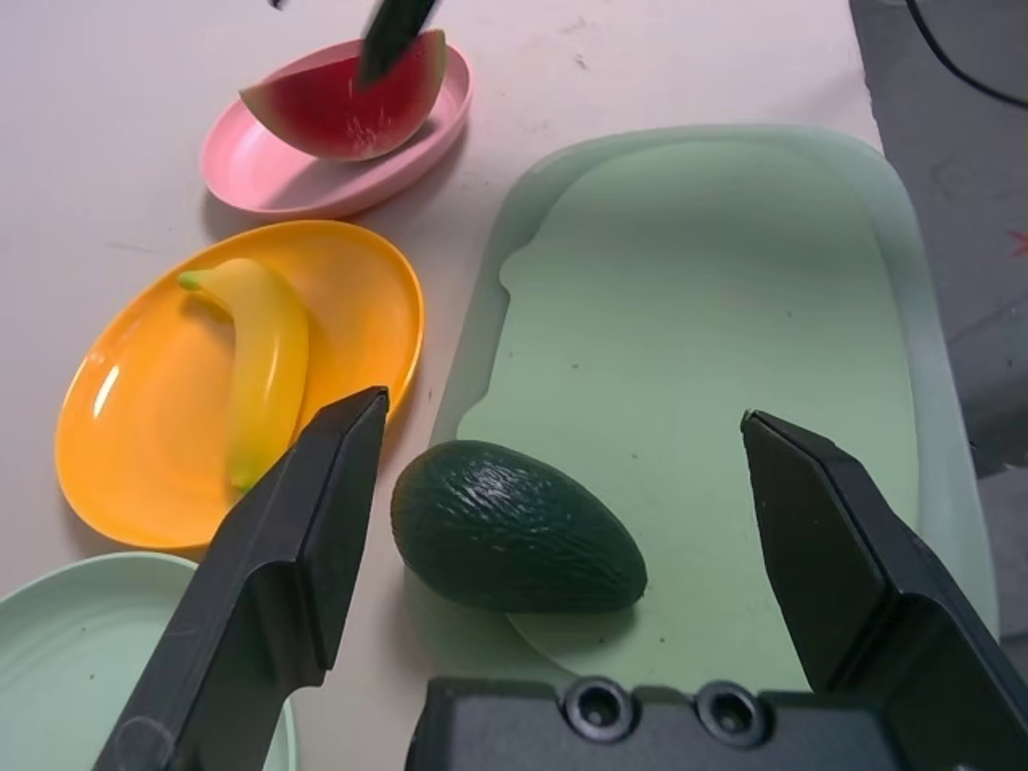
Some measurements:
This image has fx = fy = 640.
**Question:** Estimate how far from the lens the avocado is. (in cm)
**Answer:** 20.0cm.

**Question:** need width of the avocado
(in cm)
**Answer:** 5.2cm.

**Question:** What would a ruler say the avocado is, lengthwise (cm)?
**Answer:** 9.0cm.

